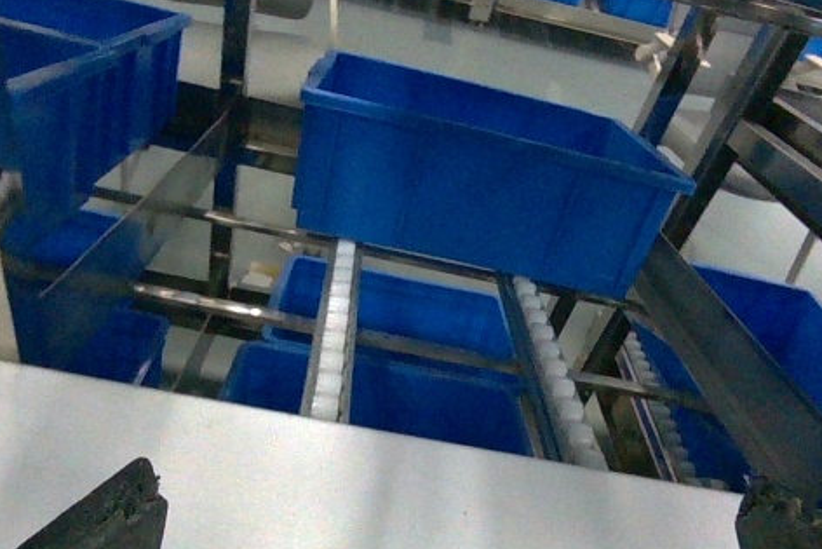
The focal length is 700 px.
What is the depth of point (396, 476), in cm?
44.4
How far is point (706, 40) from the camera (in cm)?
95.0
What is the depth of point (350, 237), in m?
0.863
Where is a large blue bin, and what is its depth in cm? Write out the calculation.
Location: (420, 162)
Edge pixels: (301, 135), (663, 218)
Size in pixels = sqrt((663 - 301)^2 + (218 - 135)^2) = 371 px
True size ≈ 44.2 cm
Distance = focal length * true size / size in pixels = 700 * 44.2 / 371 = 83.4 cm
